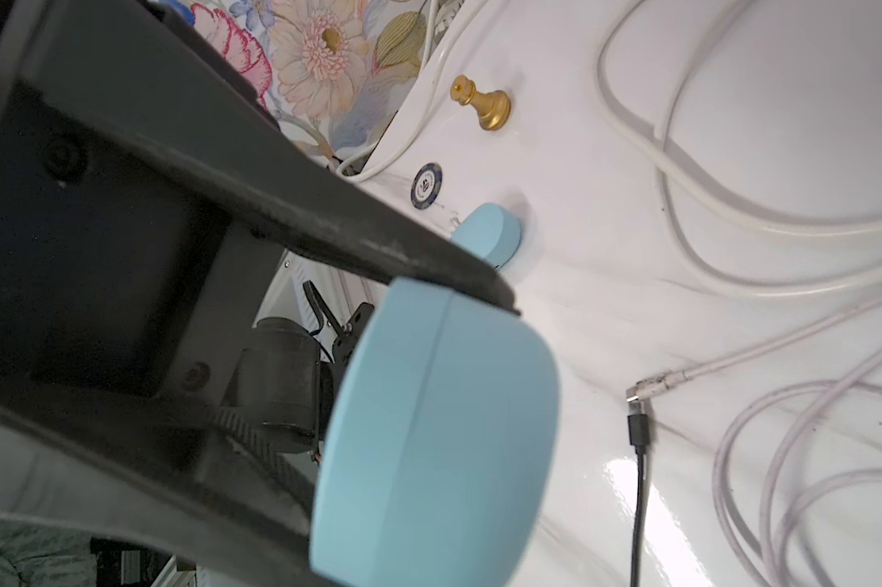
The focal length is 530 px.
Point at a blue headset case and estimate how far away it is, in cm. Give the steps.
Location: (439, 443)
Edges: (331, 423), (548, 479)
Apparent span = √((548 − 331)² + (479 − 423)²) = 224 px
Physical span ≈ 2.7 cm
Depth = focal length × physical span ÷ apparent span = 530 × 2.7 ÷ 224 = 6.4 cm
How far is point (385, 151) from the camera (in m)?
0.552
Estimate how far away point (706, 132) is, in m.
0.290
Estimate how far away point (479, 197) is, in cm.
42.6
